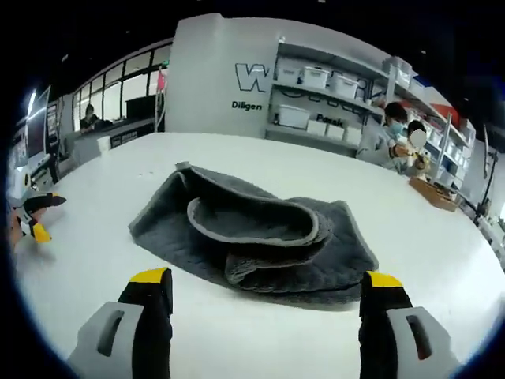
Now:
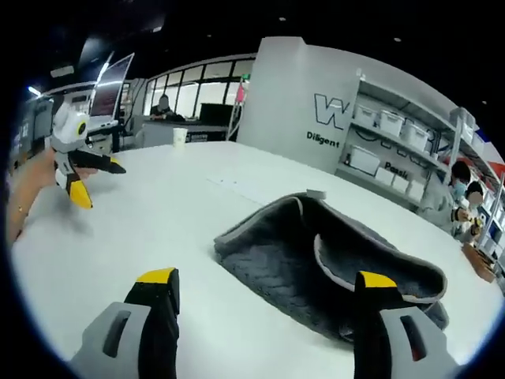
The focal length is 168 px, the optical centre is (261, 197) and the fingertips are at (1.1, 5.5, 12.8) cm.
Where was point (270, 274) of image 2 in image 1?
[171, 241]
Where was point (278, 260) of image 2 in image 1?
[178, 228]
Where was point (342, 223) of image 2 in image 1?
[213, 183]
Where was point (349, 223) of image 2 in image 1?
[217, 181]
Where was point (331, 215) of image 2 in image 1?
[204, 178]
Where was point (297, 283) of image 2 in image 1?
[193, 243]
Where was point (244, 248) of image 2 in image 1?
[152, 225]
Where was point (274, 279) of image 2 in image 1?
[174, 244]
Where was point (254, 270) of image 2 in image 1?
[160, 241]
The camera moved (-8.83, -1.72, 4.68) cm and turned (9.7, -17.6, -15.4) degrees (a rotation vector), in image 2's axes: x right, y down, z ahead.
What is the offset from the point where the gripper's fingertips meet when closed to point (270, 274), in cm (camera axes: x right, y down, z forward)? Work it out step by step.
In image 1: (171, 241)
Lens distortion: too large to triangulate
Depth by eye ≈ 18.1 cm
Right of the camera ≈ 1.0 cm
Down from the camera ≈ 9.0 cm
From the fingertips = (right, down, depth) - fingertips = (1.0, 9.0, 18.1) - (1.1, 5.5, 12.8) = (-0.1, 3.5, 5.3) cm
Would the fingertips close on that exact spot? no
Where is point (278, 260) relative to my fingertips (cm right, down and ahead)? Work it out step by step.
In image 1: (178, 228)
Lens distortion: too large to triangulate
Depth by eye ≈ 20.2 cm
Right of the camera ≈ 2.2 cm
Down from the camera ≈ 8.0 cm
From the fingertips = (right, down, depth) - fingertips = (2.2, 8.0, 20.2) - (1.1, 5.5, 12.8) = (1.1, 2.5, 7.4) cm
Would the fingertips close on that exact spot? no
